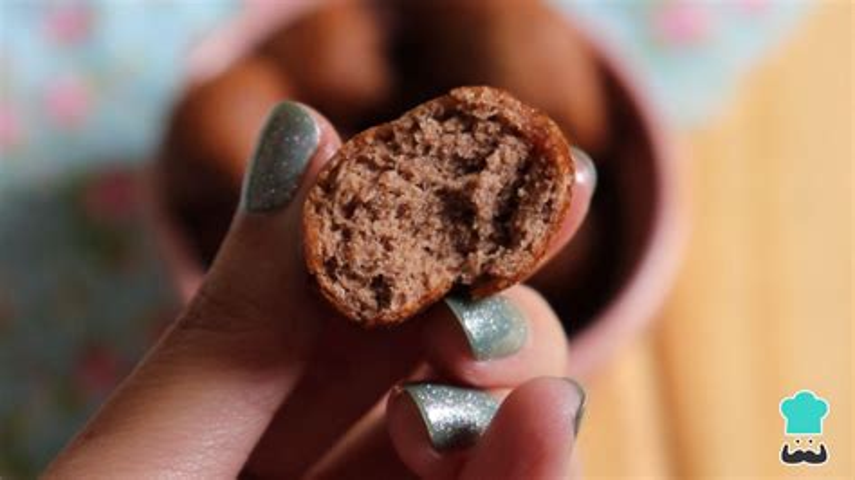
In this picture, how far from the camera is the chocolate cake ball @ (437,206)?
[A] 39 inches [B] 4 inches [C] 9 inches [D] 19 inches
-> [C]
